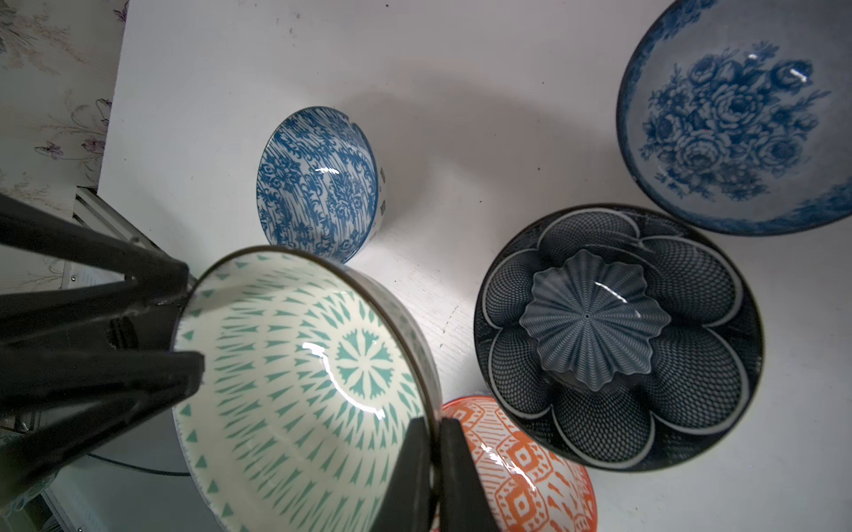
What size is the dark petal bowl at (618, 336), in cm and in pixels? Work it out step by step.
Real size ≈ 11.0 cm
Opposite edges: (551, 448), (685, 224)
Size in pixels = √((685 − 551)² + (448 − 224)²) = 261 px
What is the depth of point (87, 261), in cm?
9.7
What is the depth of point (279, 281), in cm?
12.4
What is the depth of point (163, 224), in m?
0.394
